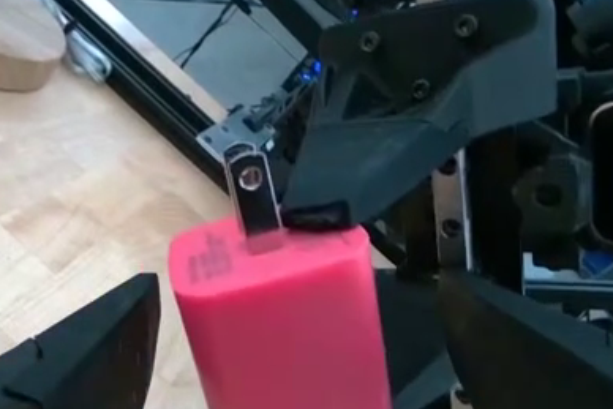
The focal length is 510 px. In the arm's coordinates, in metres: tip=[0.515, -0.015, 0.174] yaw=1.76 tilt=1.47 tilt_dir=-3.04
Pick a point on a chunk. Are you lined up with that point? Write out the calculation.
Chunk: at (285, 345)
Going straight down, the gripper lands at: (296, 288)
Error right in the image ≈ -0.008 m
Error up in the image ≈ -0.025 m
Image right, in the arm's axes = (cos(yaw), sin(yaw)) = (cos(1.76), sin(1.76)) = (-0.188, 0.982)
Image up, in the arm's axes = (-sin(yaw), cos(yaw)) = (-0.982, -0.188)
Move = error right × image right + error up × image up = -0.008 × (-0.188, 0.982) + (-0.025) × (-0.982, -0.188) = (0.026, -0.003) m
Goal = tip + move = (0.515, -0.015) + (0.026, -0.003) = (0.541, -0.018) m
Distance to move = √(0.026² + (-0.003)²) = 0.026 m
Lined up (within 0.02 m)? 0.026 ≥ 0.02, so no
